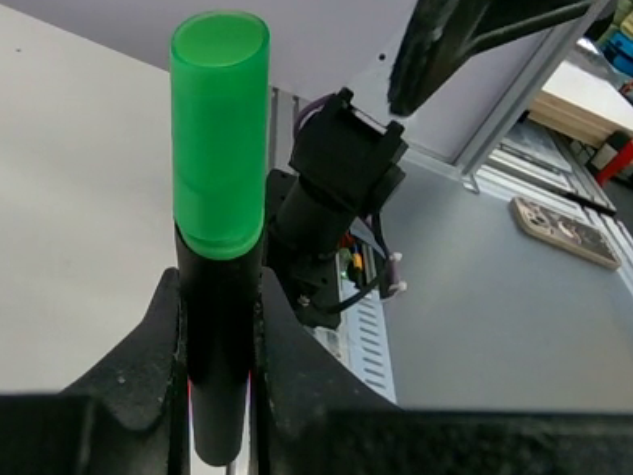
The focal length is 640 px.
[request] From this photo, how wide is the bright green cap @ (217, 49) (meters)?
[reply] 0.014
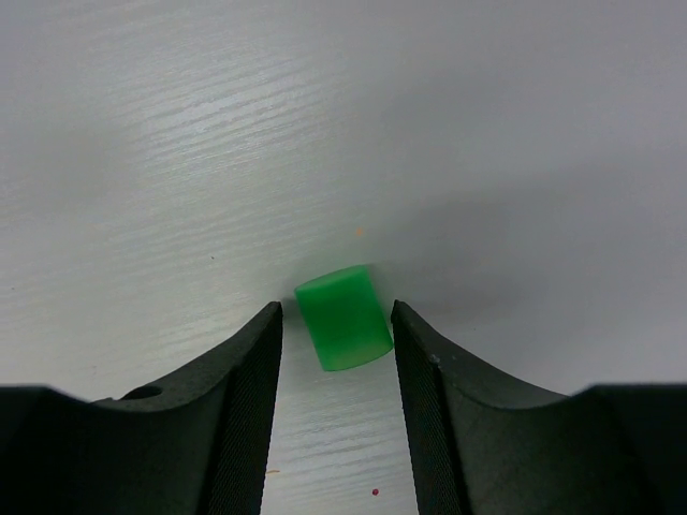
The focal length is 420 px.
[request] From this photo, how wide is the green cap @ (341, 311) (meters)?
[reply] 0.025
